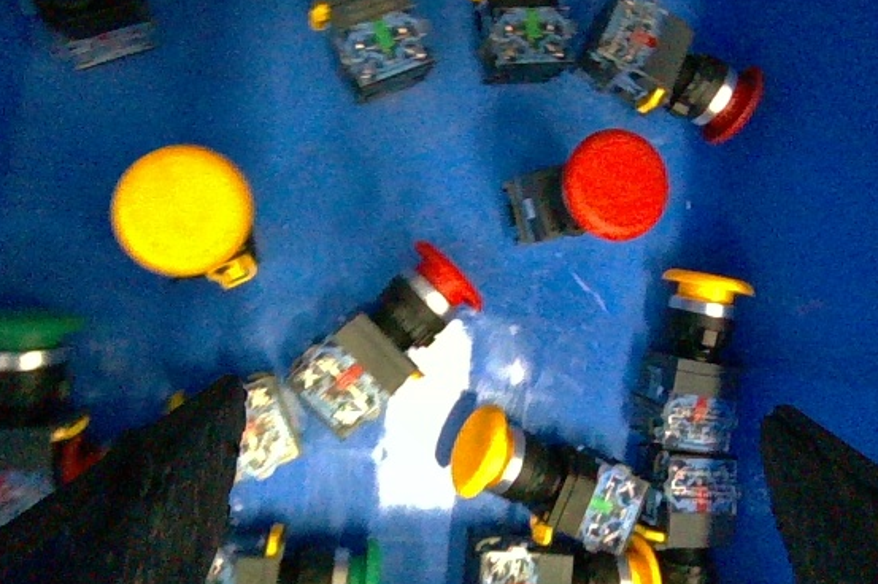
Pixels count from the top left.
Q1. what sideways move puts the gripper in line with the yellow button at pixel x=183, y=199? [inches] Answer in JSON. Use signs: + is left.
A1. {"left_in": 3.4}

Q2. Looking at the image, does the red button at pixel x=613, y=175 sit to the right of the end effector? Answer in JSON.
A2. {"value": true}

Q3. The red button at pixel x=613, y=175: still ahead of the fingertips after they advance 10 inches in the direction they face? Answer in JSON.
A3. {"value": false}

